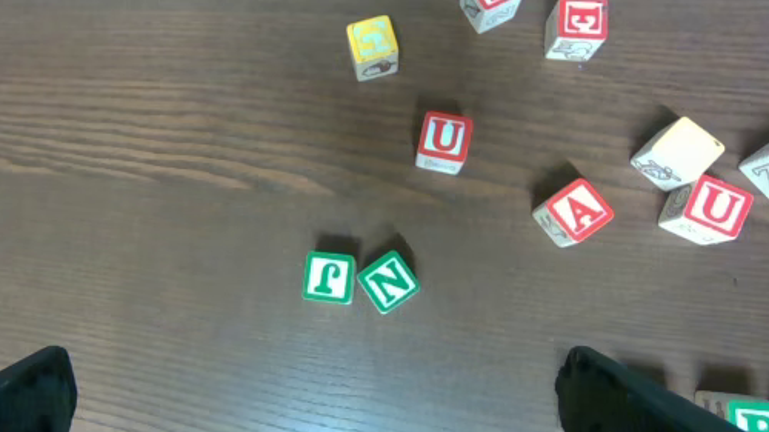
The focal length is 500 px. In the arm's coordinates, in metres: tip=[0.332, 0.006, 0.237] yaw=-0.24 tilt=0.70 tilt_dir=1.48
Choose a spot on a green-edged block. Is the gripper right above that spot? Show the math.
Green-edged block: at (388, 279)
Going straight down, the gripper lands at: (354, 336)
Gap right in the picture: about 0.022 m
Gap up in the picture: about 0.036 m
Picture right, in the arm's axes = (cos(yaw), sin(yaw)) = (cos(-0.24), sin(-0.24)) = (0.971, -0.238)
Picture up, in the arm's axes = (-sin(yaw), cos(yaw)) = (0.238, 0.971)
Move = gap right * picture right + gap up * picture up = 0.022 * (0.971, -0.238) + 0.036 * (0.238, 0.971) = (0.030, 0.030) m
Target = tip + move = (0.332, 0.006) + (0.030, 0.030) = (0.362, 0.036) m
Length of the move = sqrt(0.030^2 + 0.030^2) = 0.042 m
Lined up (within 0.02 m)? 0.042 >= 0.02, so no
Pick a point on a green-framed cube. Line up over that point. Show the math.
Green-framed cube: at (763, 417)
Going straight down, the gripper lands at: (354, 336)
Gap right in the picture: about 0.219 m
Gap up in the picture: about -0.038 m
Picture right, in the arm's axes = (cos(yaw), sin(yaw)) = (cos(-0.24), sin(-0.24)) = (0.971, -0.238)
Picture up, in the arm's axes = (-sin(yaw), cos(yaw)) = (0.238, 0.971)
Move = gap right * picture right + gap up * picture up = 0.219 * (0.971, -0.238) + (-0.038) * (0.238, 0.971) = (0.204, -0.089) m
Target = tip + move = (0.332, 0.006) + (0.204, -0.089) = (0.536, -0.083) m
Length of the move = sqrt(0.204^2 + (-0.089)^2) = 0.223 m
Lined up already (within 0.02 m)? 0.223 >= 0.02, so no
